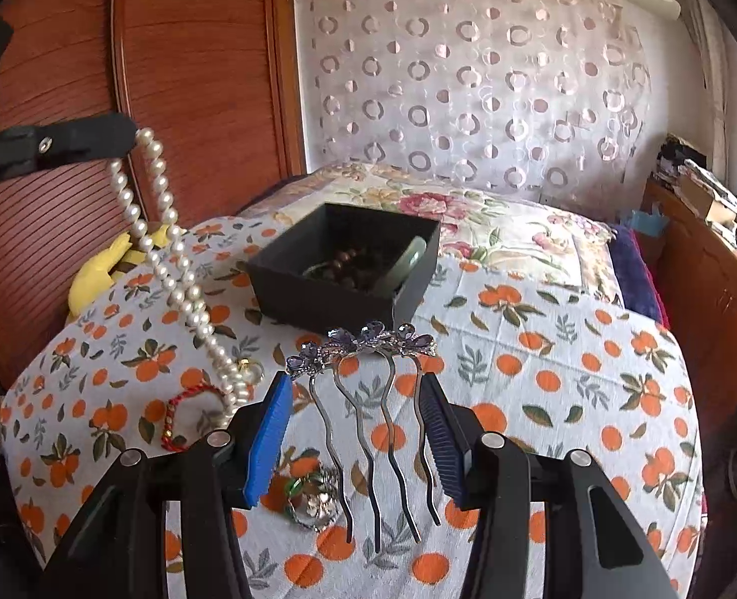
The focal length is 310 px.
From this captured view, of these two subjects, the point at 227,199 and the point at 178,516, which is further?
the point at 227,199

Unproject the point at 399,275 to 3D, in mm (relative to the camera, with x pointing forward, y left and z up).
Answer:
(215, -22, 17)

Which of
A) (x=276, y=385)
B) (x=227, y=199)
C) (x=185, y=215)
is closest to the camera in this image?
(x=276, y=385)

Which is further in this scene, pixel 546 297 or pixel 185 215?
pixel 185 215

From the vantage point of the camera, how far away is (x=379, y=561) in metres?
0.119

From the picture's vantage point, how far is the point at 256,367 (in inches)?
8.81

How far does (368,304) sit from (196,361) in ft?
0.503

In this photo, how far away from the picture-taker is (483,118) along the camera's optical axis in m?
1.610

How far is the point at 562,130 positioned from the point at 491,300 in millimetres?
1886

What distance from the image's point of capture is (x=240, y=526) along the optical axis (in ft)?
0.426

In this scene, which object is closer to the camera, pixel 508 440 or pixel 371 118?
pixel 508 440

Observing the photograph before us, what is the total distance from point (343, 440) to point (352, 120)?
2231 mm

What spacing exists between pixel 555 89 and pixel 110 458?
2217mm

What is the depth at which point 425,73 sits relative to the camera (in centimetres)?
155.5

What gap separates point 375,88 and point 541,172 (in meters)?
1.223

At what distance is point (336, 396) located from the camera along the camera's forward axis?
0.669 feet

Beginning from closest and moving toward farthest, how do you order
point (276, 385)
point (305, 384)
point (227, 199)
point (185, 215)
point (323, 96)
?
point (276, 385) < point (305, 384) < point (185, 215) < point (227, 199) < point (323, 96)

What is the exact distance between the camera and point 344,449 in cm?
17.3

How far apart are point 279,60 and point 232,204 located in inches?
26.98

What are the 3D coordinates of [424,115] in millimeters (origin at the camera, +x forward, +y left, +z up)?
(1744, -376, 1197)

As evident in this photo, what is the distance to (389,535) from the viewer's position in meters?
0.130

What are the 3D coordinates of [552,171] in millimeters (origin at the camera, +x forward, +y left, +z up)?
(1603, -1186, 820)

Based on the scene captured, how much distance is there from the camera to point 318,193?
44.72 inches
